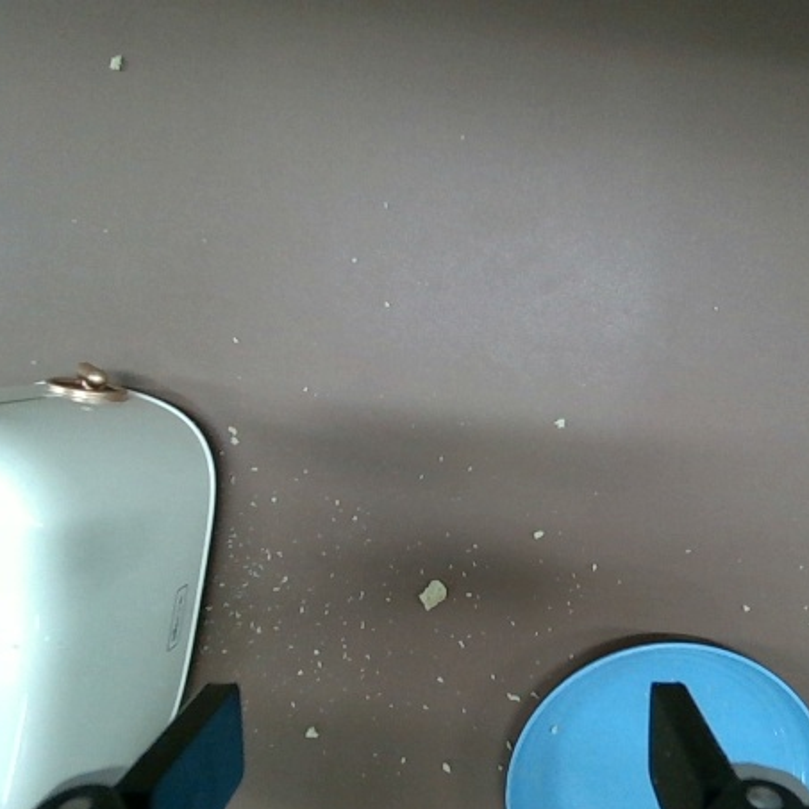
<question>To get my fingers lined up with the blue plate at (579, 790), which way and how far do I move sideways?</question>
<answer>0.066 meters to the right, roughly.</answer>
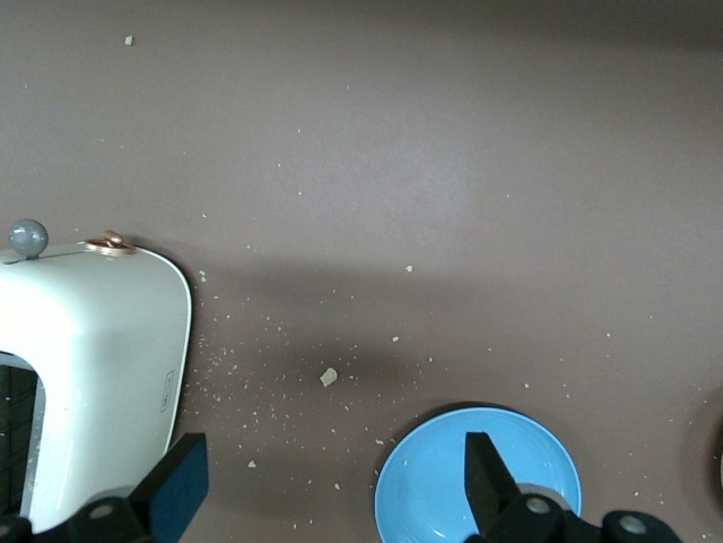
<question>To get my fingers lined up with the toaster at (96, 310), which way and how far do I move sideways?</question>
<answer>0.163 meters to the left, roughly.</answer>
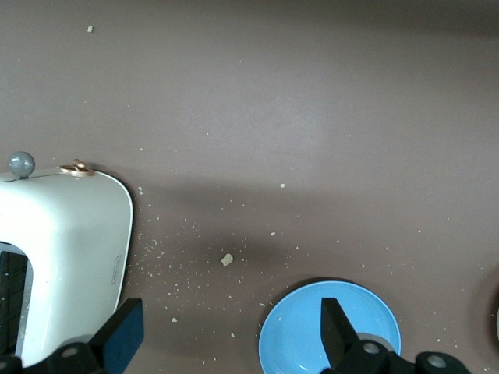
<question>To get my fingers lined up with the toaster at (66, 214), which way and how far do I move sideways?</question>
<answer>0.163 meters to the left, roughly.</answer>
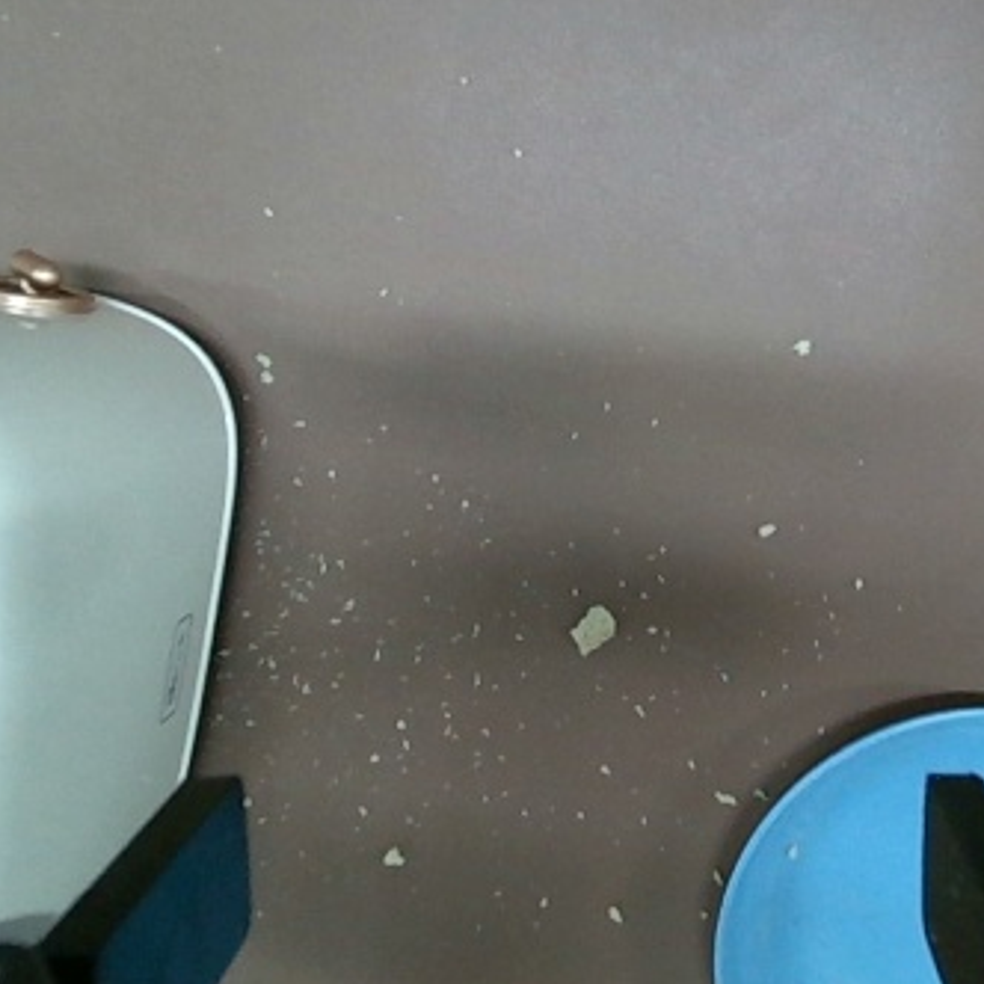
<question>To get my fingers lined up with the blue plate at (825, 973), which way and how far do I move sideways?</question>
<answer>0.073 meters to the right, roughly.</answer>
